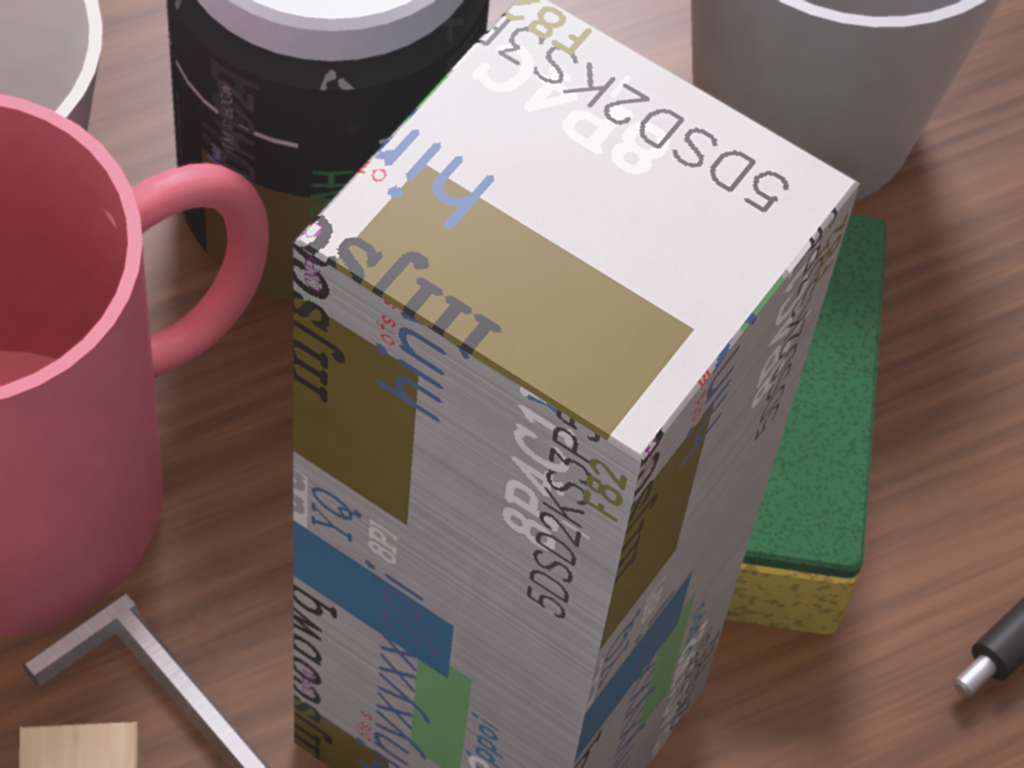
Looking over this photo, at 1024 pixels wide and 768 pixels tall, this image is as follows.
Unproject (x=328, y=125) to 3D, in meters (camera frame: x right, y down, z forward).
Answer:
(-0.043, -0.061, 0.640)

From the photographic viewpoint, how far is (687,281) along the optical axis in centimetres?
46.6

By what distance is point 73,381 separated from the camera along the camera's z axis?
0.577 meters

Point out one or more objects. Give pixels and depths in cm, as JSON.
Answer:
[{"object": "plug", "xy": [995, 652], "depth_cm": 66.2}, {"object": "box", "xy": [542, 404], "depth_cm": 45.4}]

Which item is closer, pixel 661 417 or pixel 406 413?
pixel 661 417

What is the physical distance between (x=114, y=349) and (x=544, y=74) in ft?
0.468

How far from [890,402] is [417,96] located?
0.515 feet

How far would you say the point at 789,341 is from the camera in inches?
19.89

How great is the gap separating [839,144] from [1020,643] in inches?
5.43

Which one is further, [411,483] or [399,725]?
[399,725]

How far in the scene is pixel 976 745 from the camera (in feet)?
2.171

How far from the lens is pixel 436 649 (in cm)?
55.6

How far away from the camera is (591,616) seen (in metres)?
0.501

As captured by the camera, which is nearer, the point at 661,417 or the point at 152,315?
the point at 661,417

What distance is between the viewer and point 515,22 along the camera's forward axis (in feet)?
1.614

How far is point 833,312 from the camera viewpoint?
678mm

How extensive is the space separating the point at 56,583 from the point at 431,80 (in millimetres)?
148

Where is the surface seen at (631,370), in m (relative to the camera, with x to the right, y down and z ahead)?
(0.020, -0.002, 0.456)
